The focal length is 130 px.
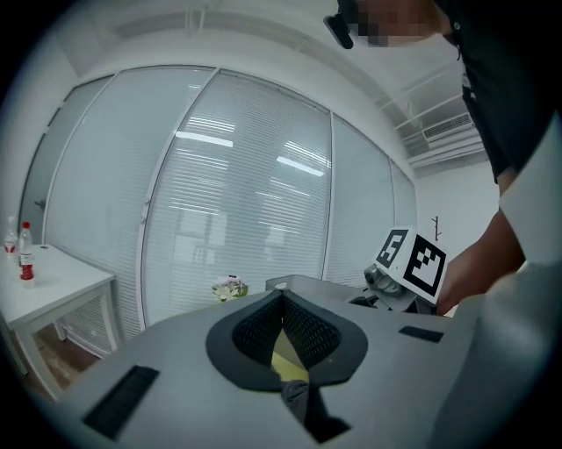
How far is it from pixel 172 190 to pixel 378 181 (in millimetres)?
1782

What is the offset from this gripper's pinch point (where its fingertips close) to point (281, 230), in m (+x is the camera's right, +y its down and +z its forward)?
(-0.008, -0.026, 0.675)

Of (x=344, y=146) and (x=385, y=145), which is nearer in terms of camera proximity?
(x=344, y=146)

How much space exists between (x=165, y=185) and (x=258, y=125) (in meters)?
0.68

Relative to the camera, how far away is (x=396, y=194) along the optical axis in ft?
4.54

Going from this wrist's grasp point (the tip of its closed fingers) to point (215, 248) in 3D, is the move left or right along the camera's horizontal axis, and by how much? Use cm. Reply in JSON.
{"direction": "left", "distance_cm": 35.0}

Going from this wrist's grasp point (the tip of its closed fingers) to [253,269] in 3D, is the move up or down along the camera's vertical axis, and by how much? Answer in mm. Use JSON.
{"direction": "down", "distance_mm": 193}

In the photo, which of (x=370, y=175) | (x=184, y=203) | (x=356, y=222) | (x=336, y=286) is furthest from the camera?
(x=370, y=175)

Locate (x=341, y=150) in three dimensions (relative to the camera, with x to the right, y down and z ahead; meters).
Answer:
(0.524, -0.663, 1.020)

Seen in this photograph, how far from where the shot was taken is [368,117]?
4.316 ft

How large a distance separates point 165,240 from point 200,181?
0.36 m

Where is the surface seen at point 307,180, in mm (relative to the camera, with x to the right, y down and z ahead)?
(180, -311, 872)

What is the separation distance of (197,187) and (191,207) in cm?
11.1

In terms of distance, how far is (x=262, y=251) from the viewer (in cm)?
73.8

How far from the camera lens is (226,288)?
47.3 cm

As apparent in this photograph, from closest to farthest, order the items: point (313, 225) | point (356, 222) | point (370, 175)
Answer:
1. point (313, 225)
2. point (356, 222)
3. point (370, 175)

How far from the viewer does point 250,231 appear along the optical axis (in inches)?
28.29

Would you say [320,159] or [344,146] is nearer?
[320,159]

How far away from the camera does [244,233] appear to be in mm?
706

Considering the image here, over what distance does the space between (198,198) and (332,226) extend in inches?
33.59

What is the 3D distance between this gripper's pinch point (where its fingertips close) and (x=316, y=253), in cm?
80.1

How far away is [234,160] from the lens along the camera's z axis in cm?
69.8

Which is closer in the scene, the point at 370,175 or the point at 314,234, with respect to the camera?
the point at 314,234

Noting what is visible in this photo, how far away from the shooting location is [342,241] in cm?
95.1

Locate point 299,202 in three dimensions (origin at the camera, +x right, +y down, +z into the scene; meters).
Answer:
(0.118, -0.151, 0.841)

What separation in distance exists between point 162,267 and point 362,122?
2.27 metres

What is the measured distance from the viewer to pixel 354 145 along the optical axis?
3.635 ft
